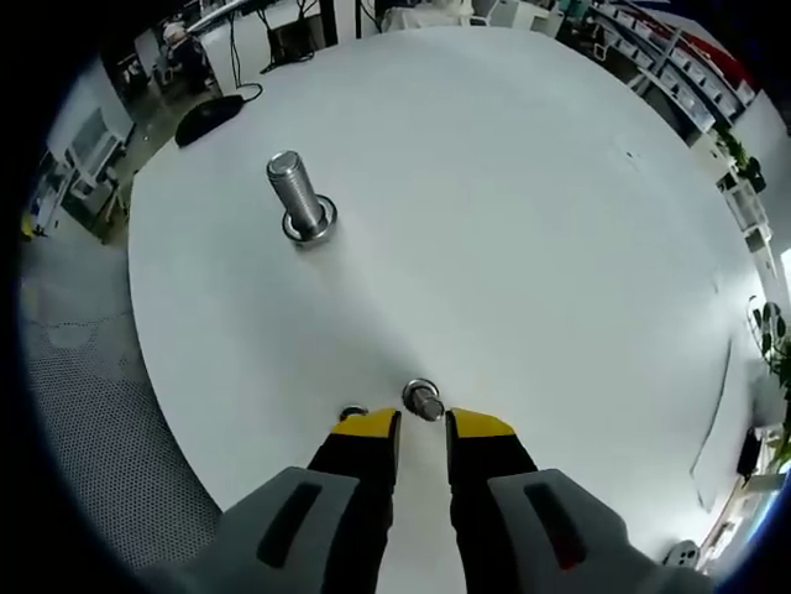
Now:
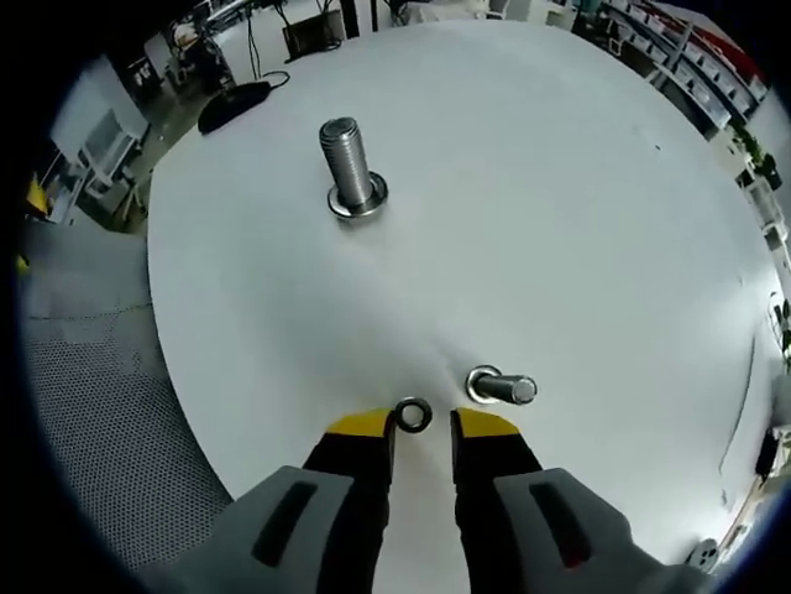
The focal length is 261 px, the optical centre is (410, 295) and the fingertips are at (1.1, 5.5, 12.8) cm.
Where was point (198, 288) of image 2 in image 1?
[175, 299]
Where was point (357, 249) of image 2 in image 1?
[311, 269]
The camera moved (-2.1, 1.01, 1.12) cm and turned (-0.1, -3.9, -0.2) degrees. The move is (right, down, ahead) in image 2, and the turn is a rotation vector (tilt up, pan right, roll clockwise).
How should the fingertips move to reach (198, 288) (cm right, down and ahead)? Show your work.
In image 1: (175, 299)
Lens distortion: too large to triangulate
Estimated depth ≈ 14.6 cm
Right of the camera ≈ -15.7 cm
Down from the camera ≈ -0.5 cm
From the fingertips = (right, down, depth) − fingertips = (-15.7, -0.5, 14.6) − (1.1, 5.5, 12.8) = (-16.8, -6.0, 1.8) cm
If I closed now, would that point be between the fingertips? no
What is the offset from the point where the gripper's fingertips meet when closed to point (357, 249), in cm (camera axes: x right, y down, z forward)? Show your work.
In image 1: (311, 269)
Lens distortion: too large to triangulate
Estimated depth ≈ 14.9 cm
Right of the camera = (x − centre x) × depth ÷ focal length = (357 − 410) × 14.9 ÷ 261 = -3.0 cm
Down from the camera = (y − centre y) × depth ÷ focal length = (249 − 295) × 14.9 ÷ 261 = -2.6 cm
From the fingertips = (right, down, depth) − fingertips = (-3.0, -2.6, 14.9) − (1.1, 5.5, 12.8) = (-4.1, -8.1, 2.1) cm
If I closed now, would that point be between the fingertips? no
